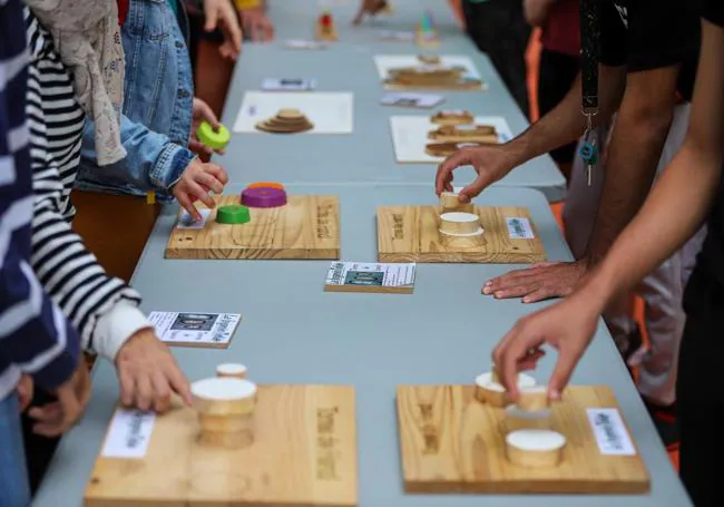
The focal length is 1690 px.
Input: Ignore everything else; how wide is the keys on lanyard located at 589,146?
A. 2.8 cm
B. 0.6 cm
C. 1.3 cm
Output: A
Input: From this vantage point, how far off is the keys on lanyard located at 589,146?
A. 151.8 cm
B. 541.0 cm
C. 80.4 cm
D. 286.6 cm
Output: D
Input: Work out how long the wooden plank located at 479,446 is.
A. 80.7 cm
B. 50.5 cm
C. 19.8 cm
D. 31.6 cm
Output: D
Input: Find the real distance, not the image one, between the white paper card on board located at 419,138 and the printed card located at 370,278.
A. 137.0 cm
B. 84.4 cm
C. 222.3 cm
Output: B
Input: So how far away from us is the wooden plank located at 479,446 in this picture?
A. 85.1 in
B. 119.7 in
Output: A
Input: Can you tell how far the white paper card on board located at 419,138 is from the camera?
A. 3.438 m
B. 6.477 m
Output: A
